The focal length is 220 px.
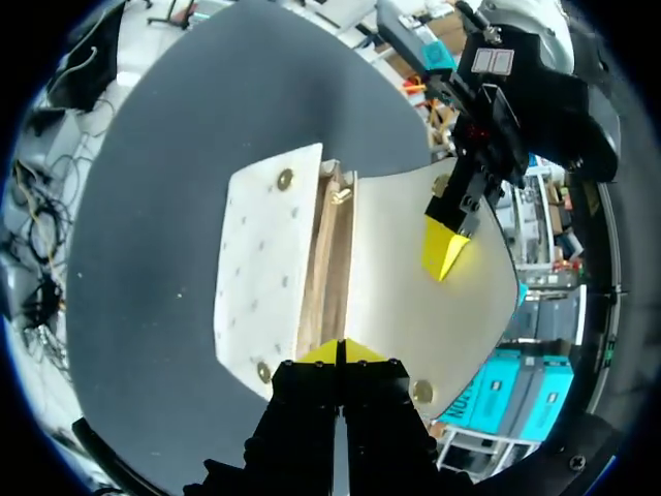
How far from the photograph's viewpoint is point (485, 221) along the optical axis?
11.3 cm

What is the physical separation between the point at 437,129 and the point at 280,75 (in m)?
3.13

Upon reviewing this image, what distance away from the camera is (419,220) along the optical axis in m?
0.15

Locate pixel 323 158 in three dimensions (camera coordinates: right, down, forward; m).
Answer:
(-0.028, -0.152, 0.313)

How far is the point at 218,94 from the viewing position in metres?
0.19

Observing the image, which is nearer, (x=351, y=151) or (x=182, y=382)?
(x=182, y=382)

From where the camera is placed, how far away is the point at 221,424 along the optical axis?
0.600 feet

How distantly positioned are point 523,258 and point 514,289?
8.562 ft

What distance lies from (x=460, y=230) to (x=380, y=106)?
1.551 feet

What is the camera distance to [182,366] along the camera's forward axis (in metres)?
0.17

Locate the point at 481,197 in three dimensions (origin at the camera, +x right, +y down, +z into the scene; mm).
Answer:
(87, -37, 113)

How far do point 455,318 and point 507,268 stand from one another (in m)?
0.05

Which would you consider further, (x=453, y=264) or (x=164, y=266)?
(x=164, y=266)

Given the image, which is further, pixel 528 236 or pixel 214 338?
pixel 528 236

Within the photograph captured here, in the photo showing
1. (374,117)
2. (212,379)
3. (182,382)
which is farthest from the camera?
(374,117)

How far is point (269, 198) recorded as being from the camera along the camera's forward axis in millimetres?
171

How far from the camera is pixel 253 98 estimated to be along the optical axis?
0.744 feet

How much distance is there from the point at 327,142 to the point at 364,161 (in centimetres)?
8.8

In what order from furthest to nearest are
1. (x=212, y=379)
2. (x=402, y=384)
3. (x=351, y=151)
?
(x=351, y=151), (x=212, y=379), (x=402, y=384)

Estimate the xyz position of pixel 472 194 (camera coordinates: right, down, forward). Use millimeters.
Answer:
(77, -37, 110)

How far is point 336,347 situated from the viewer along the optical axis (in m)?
0.10

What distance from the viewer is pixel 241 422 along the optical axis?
202 mm

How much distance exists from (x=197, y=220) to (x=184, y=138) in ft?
0.33
